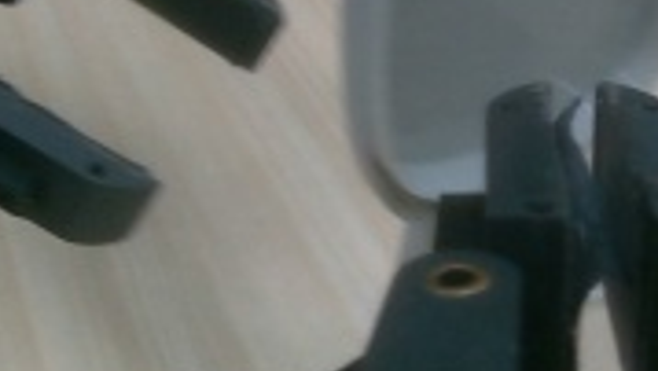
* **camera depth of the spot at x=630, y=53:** 0.152 m
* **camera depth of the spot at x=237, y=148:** 0.297 m
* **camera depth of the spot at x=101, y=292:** 0.256 m
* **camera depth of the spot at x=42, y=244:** 0.268 m
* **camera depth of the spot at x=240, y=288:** 0.256 m
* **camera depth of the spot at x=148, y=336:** 0.246 m
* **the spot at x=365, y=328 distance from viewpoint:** 0.247 m
